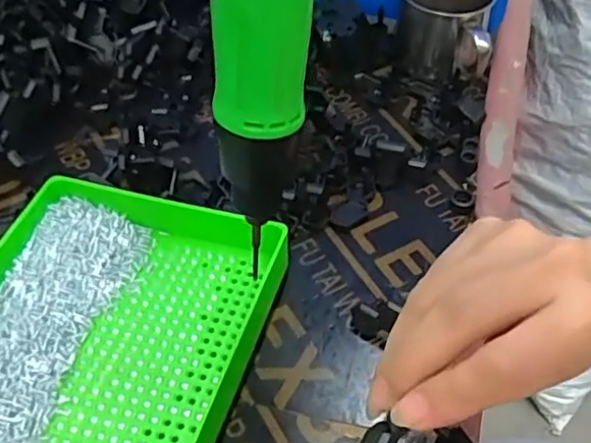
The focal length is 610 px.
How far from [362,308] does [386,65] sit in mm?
246

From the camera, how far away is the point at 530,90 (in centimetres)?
78.6

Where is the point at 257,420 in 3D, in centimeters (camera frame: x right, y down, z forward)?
(-1.8, 10.6, 32.5)

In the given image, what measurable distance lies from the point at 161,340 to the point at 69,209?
4.05 inches

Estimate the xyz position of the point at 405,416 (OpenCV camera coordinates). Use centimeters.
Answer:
(4.0, 7.0, 21.0)

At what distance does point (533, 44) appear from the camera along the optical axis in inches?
30.53

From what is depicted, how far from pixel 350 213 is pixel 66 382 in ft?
0.635

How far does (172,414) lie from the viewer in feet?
1.049

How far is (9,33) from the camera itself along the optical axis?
0.490m

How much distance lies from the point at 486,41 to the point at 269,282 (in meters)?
0.246

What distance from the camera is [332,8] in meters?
0.502

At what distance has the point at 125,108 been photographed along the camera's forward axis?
49.3 centimetres

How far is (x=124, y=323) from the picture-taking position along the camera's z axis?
0.358m

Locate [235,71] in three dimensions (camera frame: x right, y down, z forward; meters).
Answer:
(-0.017, -0.049, 0.216)

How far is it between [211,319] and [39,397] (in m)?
0.091

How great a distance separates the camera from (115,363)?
1.122 feet

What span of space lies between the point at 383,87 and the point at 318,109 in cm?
8.8

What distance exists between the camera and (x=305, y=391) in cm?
33.5
